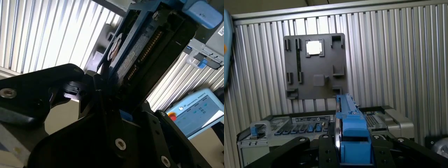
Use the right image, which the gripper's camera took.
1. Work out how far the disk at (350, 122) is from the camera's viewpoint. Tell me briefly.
From the viewpoint of this photo, the disk at (350, 122) is 11 cm away.
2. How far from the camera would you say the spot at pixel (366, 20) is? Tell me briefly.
The camera sees the spot at pixel (366, 20) at a depth of 47 cm.
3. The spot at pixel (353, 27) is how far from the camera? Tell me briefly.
The z-distance from the camera to the spot at pixel (353, 27) is 47 cm.
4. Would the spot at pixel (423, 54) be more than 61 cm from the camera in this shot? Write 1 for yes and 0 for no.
0
